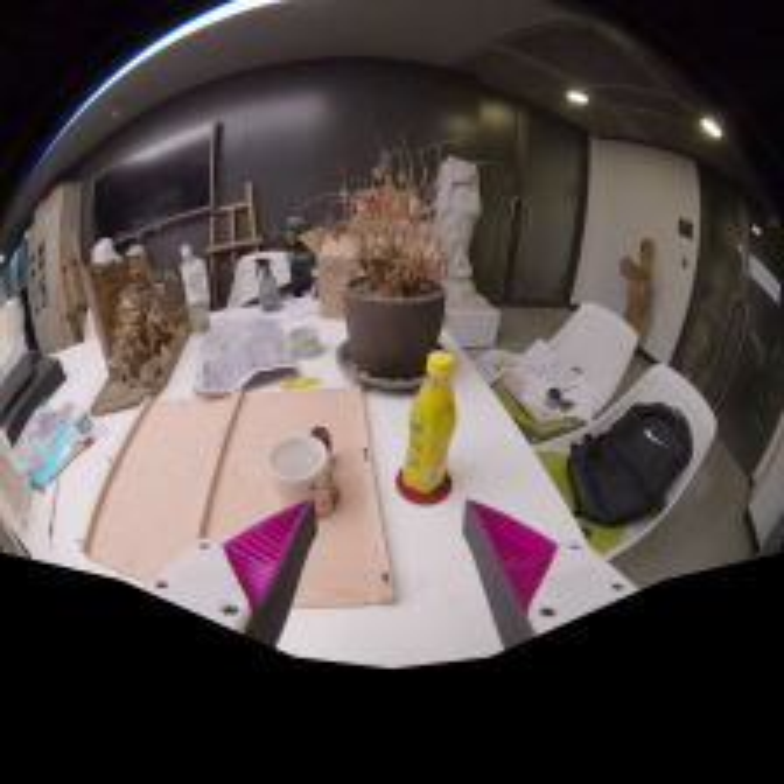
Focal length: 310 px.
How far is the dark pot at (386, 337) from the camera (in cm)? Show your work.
True span ≈ 19.7 cm
Opposite edges: (346, 331), (437, 335)
Span in the image = sqrt((437 - 346)^2 + (335 - 331)^2) = 91 px
Distance = focal length * true span / span in the image = 310 * 19.7 / 91 = 67.1 cm
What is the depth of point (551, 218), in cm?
286.0
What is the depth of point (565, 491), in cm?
79.1
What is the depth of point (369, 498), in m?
0.428
